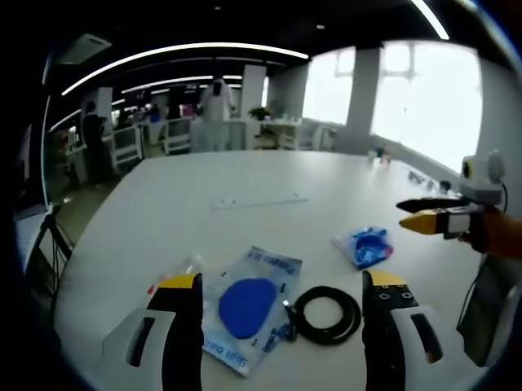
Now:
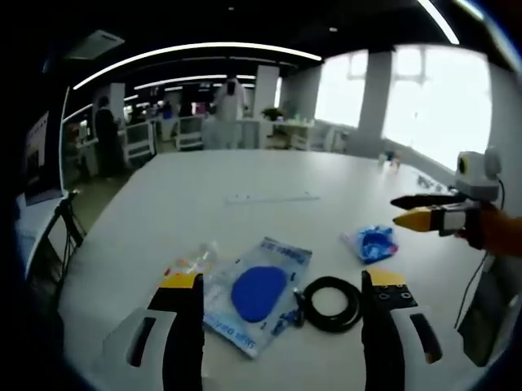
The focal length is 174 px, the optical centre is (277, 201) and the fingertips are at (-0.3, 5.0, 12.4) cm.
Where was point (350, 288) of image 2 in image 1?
[345, 297]
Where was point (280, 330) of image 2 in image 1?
[271, 346]
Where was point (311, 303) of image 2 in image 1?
[303, 316]
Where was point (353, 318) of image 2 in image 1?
[348, 330]
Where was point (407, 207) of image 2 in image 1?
[412, 210]
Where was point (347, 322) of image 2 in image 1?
[342, 335]
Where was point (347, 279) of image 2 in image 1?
[341, 288]
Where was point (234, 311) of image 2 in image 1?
[223, 328]
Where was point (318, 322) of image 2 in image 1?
[311, 335]
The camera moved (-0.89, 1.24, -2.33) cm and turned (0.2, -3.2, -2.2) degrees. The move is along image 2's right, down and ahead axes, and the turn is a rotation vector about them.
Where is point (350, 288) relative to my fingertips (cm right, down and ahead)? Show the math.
Same point in image 1: (345, 297)
Lens distortion: too large to triangulate
Depth ≈ 26.1 cm
Right of the camera ≈ 12.9 cm
Down from the camera ≈ 15.6 cm
Offset = (right, down, depth) − fingertips = (12.9, 15.6, 26.1) − (-0.3, 5.0, 12.4) = (13.2, 10.6, 13.7) cm
Between the fingers? no
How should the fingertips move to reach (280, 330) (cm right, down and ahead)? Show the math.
Same point in image 1: (271, 346)
Lens distortion: too large to triangulate
Depth ≈ 19.5 cm
Right of the camera ≈ 0.3 cm
Down from the camera ≈ 18.2 cm
Offset = (right, down, depth) − fingertips = (0.3, 18.2, 19.5) − (-0.3, 5.0, 12.4) = (0.6, 13.2, 7.1) cm
Between the fingers? no
